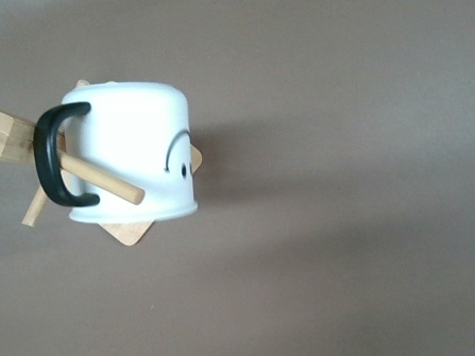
[request] Would choosing the cup be an error if the request was for whichever of the cup and the black handle is further left in the image?
[reply] yes
[request] Would a gripper entering from the right border of the photo reach the cup sooner than one entering from the left border?
[reply] no
[request] To push the black handle off the farther of the photo's left and right edges, which side of it do I poke, right or left?
[reply] left
